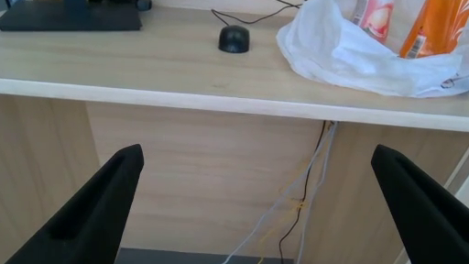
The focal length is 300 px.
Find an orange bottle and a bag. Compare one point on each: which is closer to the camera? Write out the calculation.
Orange bottle: pixel (446, 9), depth ≈ 41.0 cm
Bag: pixel (331, 51), depth ≈ 34.7 cm
Compare the depths: 34.7 < 41.0
Closer to the camera: bag
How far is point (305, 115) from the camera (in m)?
0.359
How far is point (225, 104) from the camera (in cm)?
35.1
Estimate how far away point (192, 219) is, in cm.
119.6
